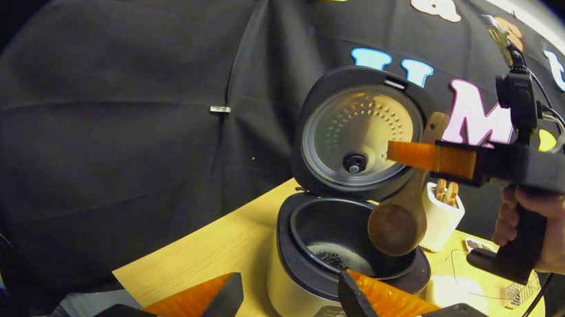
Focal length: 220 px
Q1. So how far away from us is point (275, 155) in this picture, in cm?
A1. Point (275, 155) appears at a camera distance of 92.2 cm.

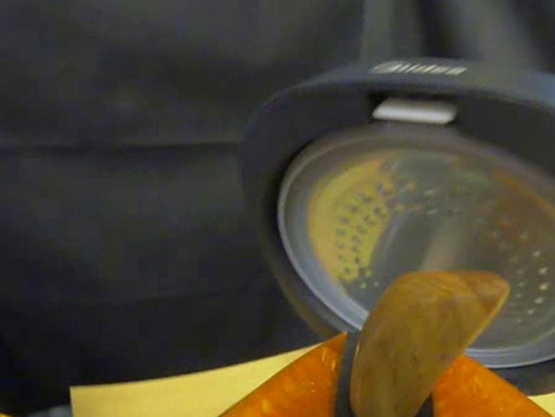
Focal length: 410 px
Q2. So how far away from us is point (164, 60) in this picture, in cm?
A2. Point (164, 60) appears at a camera distance of 79.6 cm.

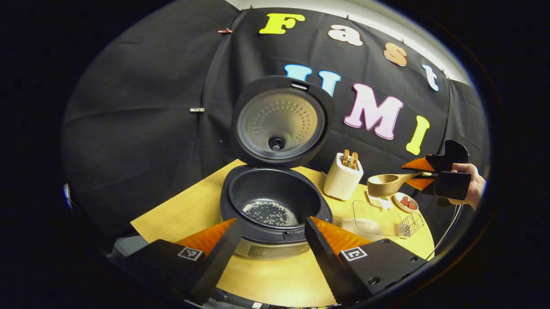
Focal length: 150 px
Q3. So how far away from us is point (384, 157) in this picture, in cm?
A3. Point (384, 157) appears at a camera distance of 65.4 cm.

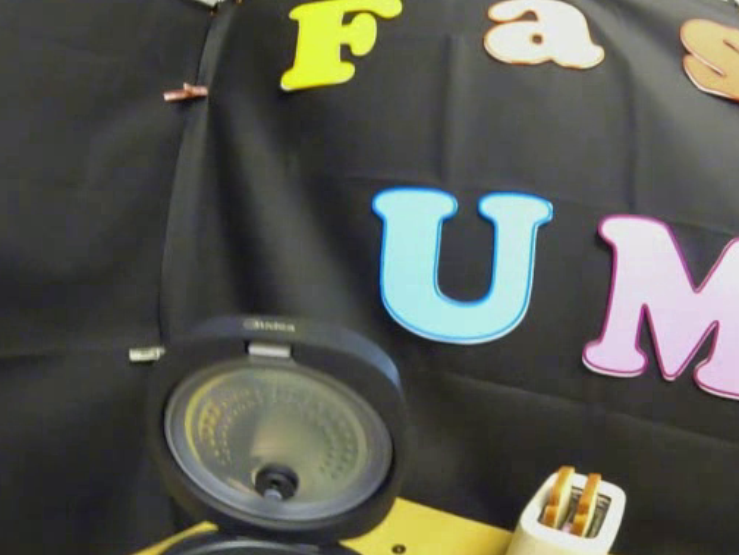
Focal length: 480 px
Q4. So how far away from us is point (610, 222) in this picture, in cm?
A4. Point (610, 222) appears at a camera distance of 66.3 cm.

